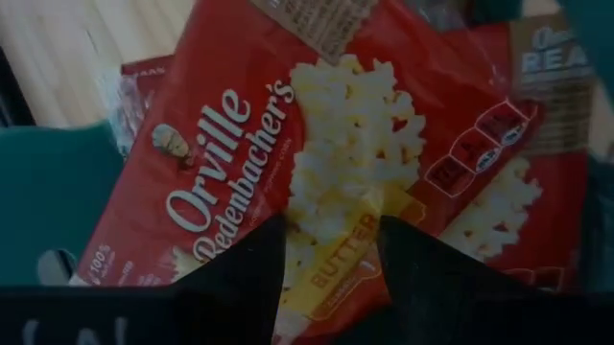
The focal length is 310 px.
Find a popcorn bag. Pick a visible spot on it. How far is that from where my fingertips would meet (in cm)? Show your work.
Where the fingertips would meet: pixel (337, 229), depth ≈ 11.0 cm
Popcorn bag: pixel (329, 119), depth ≈ 9.8 cm
Forward = object depth - fingertip depth = 9.8 - 11.0 = -1.2 cm
Right of the fingertips ≈ -0.4 cm
Down from the fingertips ≈ -3.7 cm
Straight-line distance = √(forward² + right² + down²) = √((-1.2)² + (-0.4)² + (-3.7)²) = 3.9 cm
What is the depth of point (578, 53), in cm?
8.6
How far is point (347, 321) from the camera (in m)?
0.114
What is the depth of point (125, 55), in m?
0.265
